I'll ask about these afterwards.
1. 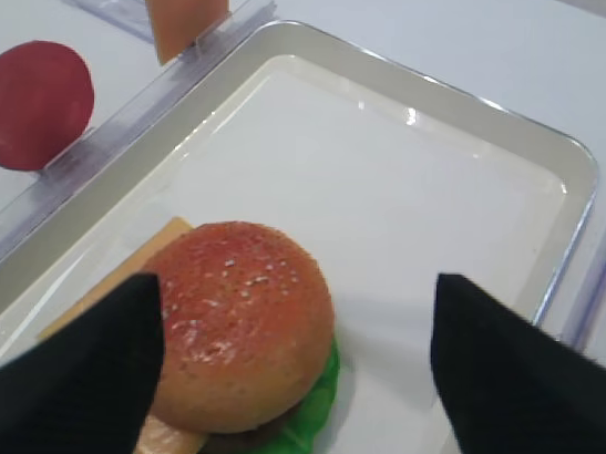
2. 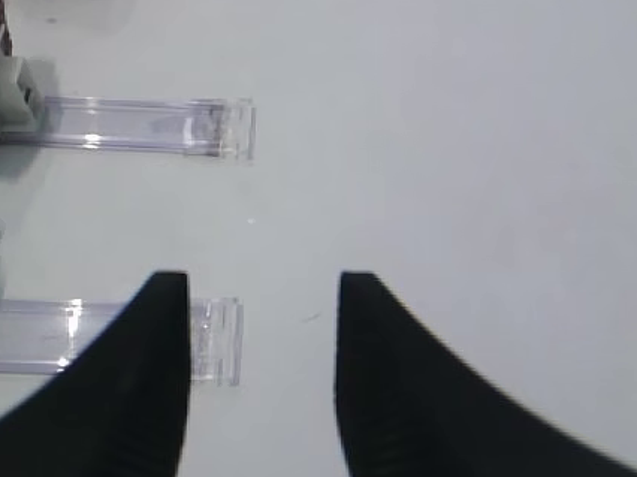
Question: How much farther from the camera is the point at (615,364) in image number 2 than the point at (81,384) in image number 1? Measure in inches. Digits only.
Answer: 10.6

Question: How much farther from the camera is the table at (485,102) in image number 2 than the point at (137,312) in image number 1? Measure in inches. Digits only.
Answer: 12.8

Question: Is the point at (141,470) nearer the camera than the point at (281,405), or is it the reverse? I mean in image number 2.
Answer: point at (141,470)

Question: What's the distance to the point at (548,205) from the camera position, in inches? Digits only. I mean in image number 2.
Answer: 15.5

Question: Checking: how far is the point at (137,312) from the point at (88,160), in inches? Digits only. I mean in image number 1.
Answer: 11.1

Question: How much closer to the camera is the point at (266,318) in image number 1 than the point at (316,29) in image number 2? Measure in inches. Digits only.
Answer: 9.3

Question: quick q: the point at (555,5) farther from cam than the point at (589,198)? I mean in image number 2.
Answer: yes

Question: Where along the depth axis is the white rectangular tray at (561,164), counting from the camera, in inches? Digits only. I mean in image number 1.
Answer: 13.6

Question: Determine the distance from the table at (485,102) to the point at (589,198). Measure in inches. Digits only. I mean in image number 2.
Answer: 3.1

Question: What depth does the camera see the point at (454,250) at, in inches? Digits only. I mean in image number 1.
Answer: 12.7

